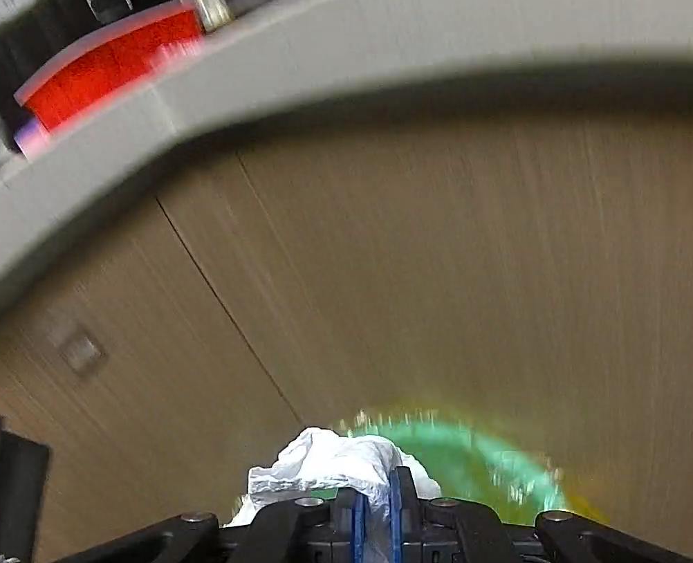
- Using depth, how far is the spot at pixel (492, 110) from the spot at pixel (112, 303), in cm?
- Roughly 29.4 cm.
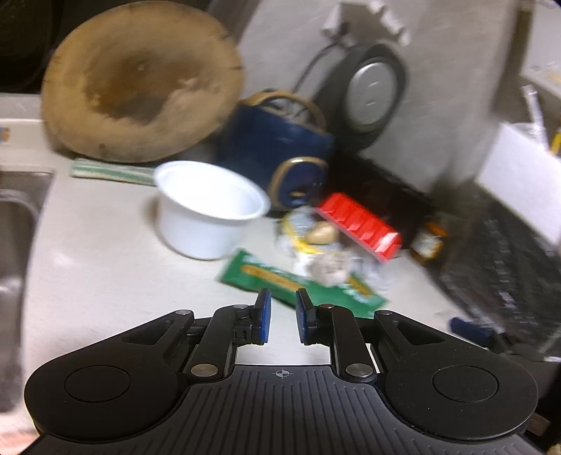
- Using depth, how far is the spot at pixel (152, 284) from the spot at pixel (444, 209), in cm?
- Roughly 82.5 cm.
